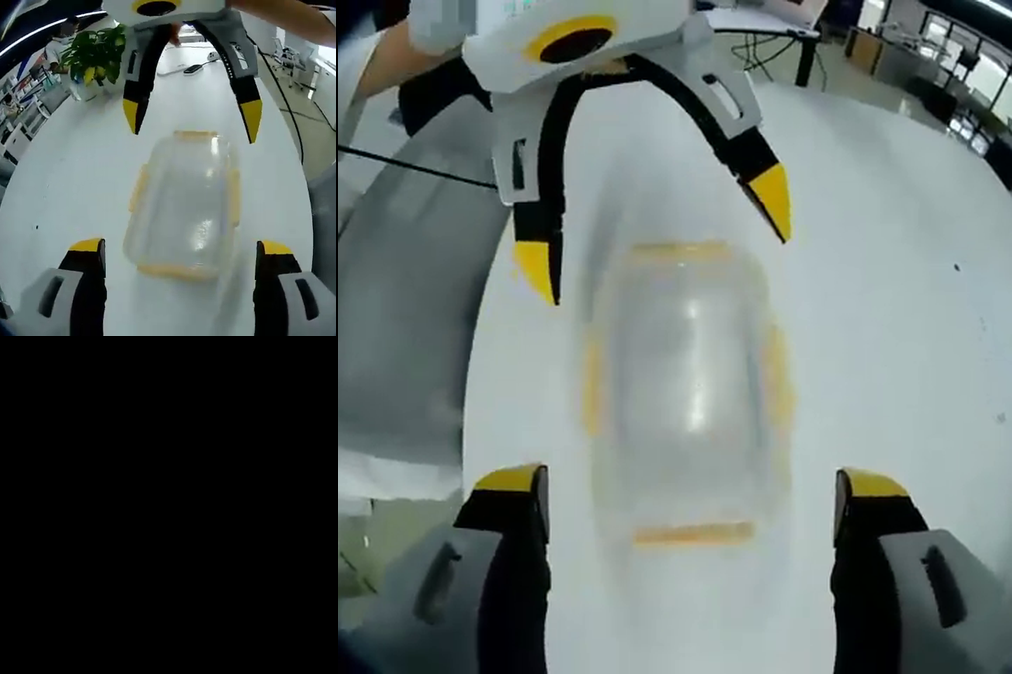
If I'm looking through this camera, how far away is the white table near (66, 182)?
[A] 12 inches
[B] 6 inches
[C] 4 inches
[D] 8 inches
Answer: [A] 12 inches
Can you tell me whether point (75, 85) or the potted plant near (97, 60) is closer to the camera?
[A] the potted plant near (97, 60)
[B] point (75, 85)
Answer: [A] the potted plant near (97, 60)
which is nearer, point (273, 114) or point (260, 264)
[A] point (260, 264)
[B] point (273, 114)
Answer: [A] point (260, 264)
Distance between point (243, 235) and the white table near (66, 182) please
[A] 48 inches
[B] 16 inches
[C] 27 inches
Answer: [B] 16 inches
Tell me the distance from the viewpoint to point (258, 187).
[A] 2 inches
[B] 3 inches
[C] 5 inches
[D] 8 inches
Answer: [D] 8 inches
